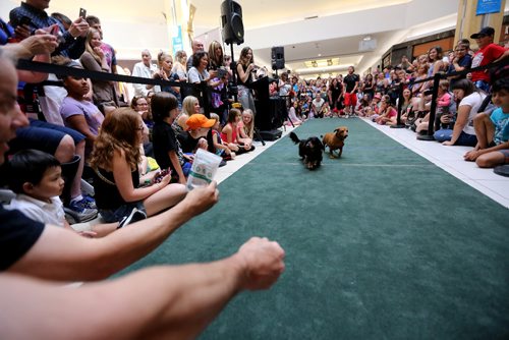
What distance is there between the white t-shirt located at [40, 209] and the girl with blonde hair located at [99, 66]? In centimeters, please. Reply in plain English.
Straight-line distance, the white t-shirt located at [40, 209] to the girl with blonde hair located at [99, 66]: 209.0 centimeters.
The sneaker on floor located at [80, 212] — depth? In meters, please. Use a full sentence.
The sneaker on floor located at [80, 212] is at a depth of 2.058 meters.
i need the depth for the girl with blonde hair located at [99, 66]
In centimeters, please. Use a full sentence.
The girl with blonde hair located at [99, 66] appears at a camera distance of 296.7 centimeters.
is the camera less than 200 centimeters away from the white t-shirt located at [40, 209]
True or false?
true
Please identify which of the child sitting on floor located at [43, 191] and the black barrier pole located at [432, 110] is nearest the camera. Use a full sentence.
The nearer to the camera, of the child sitting on floor located at [43, 191] and the black barrier pole located at [432, 110], is the child sitting on floor.
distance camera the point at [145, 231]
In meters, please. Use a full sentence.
The z-distance from the camera to the point at [145, 231] is 0.979 meters.
